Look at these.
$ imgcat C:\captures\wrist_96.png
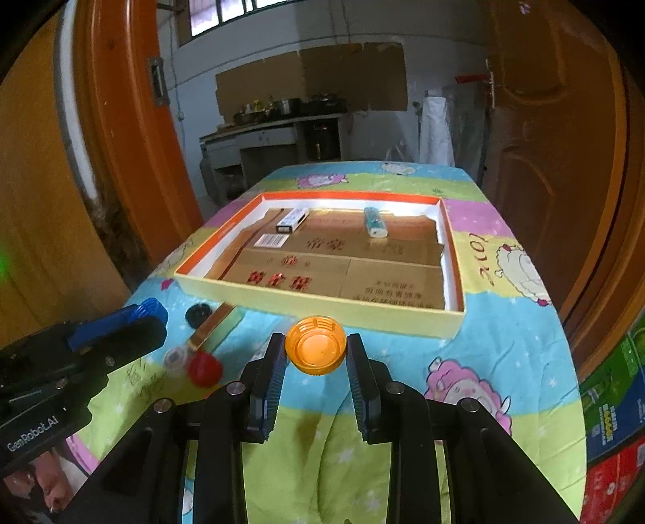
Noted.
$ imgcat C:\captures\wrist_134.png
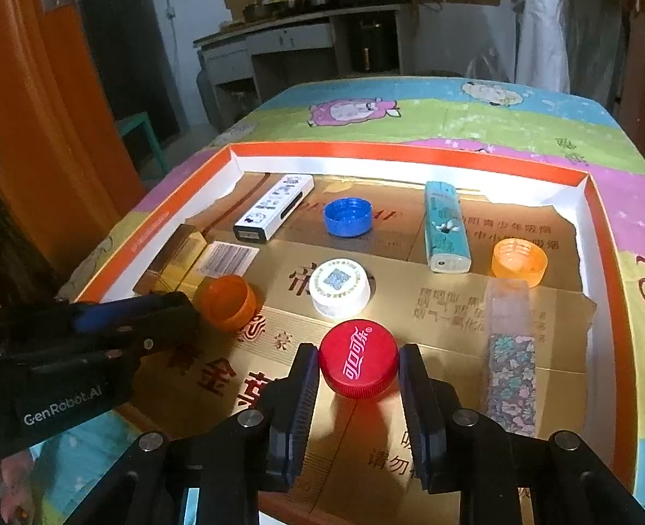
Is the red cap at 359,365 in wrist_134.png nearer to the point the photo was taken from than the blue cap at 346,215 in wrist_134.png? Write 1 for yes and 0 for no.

1

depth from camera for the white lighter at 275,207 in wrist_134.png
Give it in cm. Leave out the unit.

23

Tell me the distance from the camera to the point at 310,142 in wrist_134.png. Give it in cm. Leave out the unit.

26

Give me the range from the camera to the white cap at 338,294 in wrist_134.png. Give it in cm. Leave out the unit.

16

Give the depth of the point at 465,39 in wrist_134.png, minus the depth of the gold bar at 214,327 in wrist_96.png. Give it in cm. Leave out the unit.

129

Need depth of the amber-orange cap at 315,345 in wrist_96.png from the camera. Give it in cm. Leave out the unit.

12

